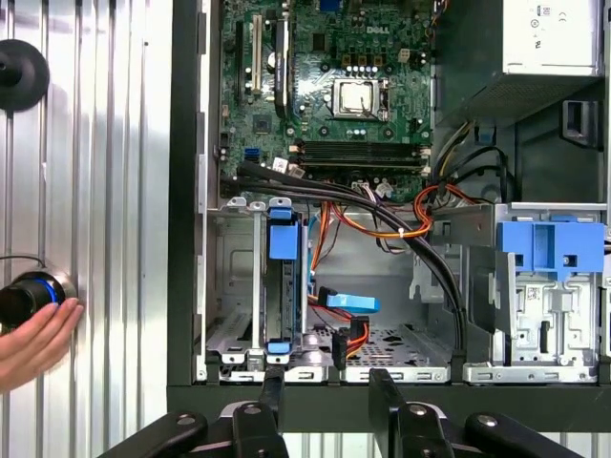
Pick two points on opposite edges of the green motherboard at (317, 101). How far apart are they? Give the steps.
Physical size ≈ 24.3 cm
Edge pixels: (221, 101), (431, 101)
Size in the image = 431 − 221 = 210 px
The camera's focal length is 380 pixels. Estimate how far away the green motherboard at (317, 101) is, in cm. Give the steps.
Depth = focal length × physical size ÷ size in the image = 380 × 24.3 ÷ 210 = 44.0 cm
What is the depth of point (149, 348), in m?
0.45
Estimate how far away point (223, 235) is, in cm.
44.6
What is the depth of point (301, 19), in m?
0.43
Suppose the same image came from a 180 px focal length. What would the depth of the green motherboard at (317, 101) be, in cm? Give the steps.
Depth = focal length × physical size ÷ size in the image = 180 × 24.3 ÷ 210 = 20.8 cm
